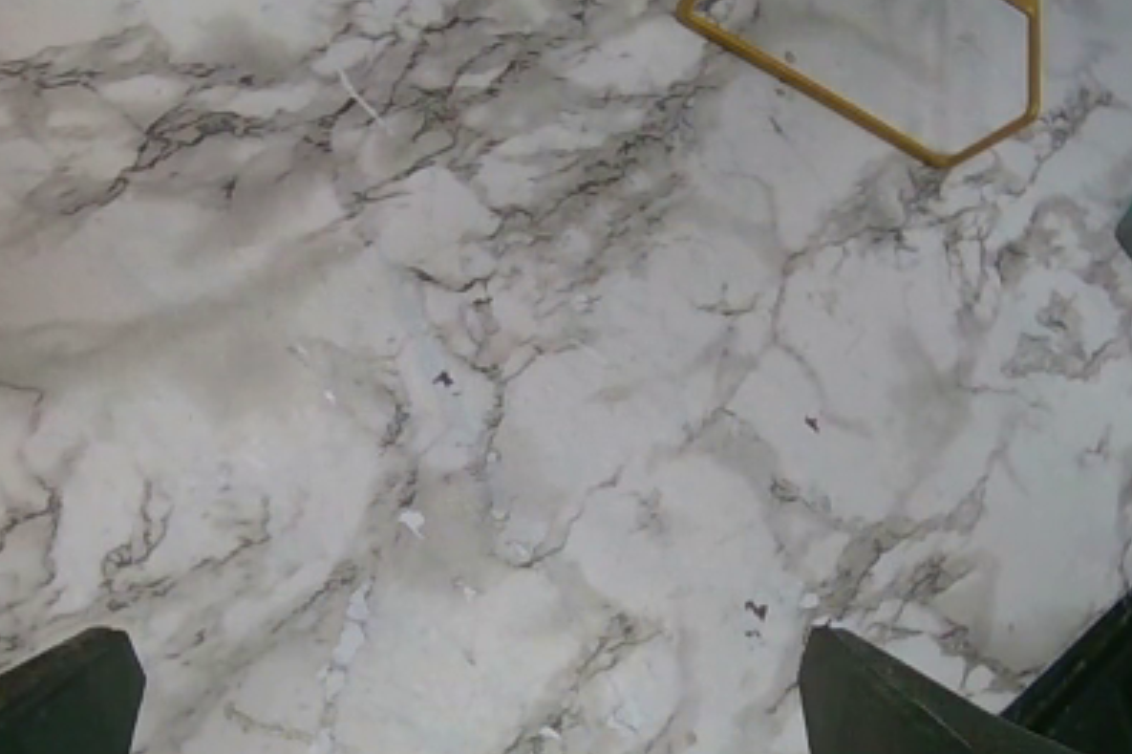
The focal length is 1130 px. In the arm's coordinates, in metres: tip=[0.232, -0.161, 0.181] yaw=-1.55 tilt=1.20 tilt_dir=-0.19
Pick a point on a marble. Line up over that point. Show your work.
Marble: at (425, 348)
Spot straight below the gripper: (185, 738)
Offset right in the image ~ 0.064 m
Offset up in the image ~ 0.121 m
Image right, in the arm's axes = (cos(yaw), sin(yaw)) = (cos(-1.55), sin(-1.55)) = (0.021, -1.000)
Image up, in the arm's axes = (-sin(yaw), cos(yaw)) = (1.000, 0.021)
Move = offset right * image right + offset up * image up = 0.064 * (0.021, -1.000) + 0.121 * (1.000, 0.021) = (0.122, -0.061) m
Target = tip + move = (0.232, -0.161) + (0.122, -0.061) = (0.354, -0.222) m
Distance to move = sqrt(0.122**2 + (-0.061)**2) = 0.136 m
Lined up to begin with (within 0.02 m)? 0.136 >= 0.02, so no
